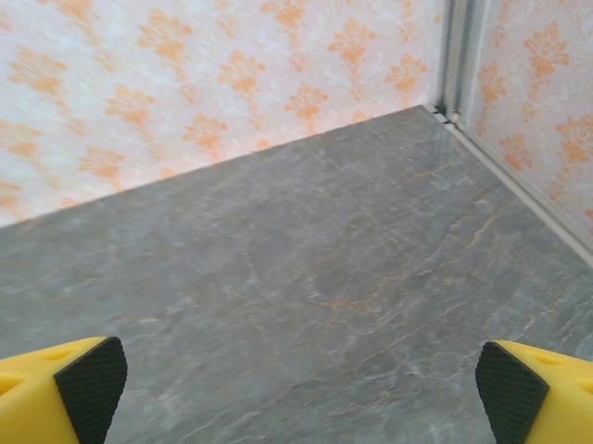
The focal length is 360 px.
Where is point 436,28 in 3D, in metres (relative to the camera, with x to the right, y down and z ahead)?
(0.177, -0.248, 0.466)

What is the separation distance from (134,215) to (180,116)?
0.451 feet

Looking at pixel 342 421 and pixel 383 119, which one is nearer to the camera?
pixel 342 421

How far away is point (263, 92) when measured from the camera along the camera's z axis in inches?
18.43

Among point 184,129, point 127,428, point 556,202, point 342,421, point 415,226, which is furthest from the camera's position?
point 184,129

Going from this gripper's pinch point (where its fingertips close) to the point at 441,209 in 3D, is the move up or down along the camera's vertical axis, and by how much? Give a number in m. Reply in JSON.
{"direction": "up", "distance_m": 0.045}

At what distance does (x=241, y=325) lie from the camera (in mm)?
314

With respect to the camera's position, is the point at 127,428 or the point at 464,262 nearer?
the point at 127,428

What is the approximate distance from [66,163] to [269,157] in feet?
0.858

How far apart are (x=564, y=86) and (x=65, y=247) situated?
0.570 metres

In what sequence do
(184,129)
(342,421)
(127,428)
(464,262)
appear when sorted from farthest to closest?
(184,129) → (464,262) → (127,428) → (342,421)

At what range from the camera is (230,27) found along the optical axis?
1.344 feet

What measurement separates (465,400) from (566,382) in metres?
0.207

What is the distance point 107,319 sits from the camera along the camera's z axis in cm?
34.4

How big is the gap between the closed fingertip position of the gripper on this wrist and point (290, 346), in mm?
210

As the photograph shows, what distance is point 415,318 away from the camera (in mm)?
290

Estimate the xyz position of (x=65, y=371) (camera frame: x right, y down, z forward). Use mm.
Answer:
(-47, 31, 72)

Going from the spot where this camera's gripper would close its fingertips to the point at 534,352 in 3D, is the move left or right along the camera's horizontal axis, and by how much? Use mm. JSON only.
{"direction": "right", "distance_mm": 52}

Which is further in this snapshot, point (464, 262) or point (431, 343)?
point (464, 262)

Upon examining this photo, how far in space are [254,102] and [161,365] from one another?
1.081 feet

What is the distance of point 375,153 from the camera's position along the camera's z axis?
45.1 cm

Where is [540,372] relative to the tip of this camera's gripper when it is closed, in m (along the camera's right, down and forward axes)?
(0.047, -0.005, -0.022)

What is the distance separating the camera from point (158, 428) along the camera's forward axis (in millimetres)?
265

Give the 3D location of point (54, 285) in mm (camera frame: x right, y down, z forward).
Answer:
(-266, 72, 387)

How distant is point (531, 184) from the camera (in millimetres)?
431

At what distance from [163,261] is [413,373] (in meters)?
0.267

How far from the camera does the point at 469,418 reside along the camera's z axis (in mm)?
235
